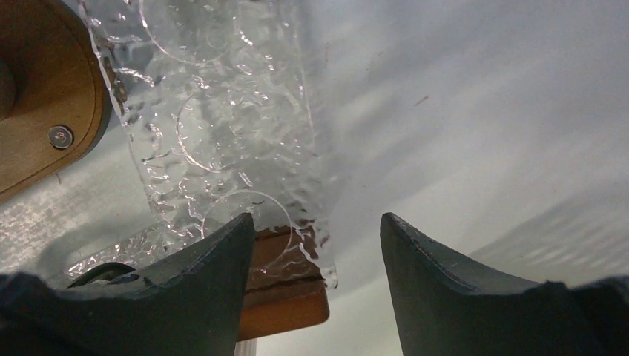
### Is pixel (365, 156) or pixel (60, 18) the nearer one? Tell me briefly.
That's pixel (60, 18).

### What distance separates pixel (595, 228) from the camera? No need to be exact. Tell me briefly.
24 centimeters from the camera.

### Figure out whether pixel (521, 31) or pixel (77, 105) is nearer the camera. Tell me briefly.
Pixel (77, 105), it seems.

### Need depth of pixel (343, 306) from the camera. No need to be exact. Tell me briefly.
It's roughly 25 centimeters from the lens.

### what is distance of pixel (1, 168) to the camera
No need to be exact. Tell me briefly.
17 centimeters, roughly.

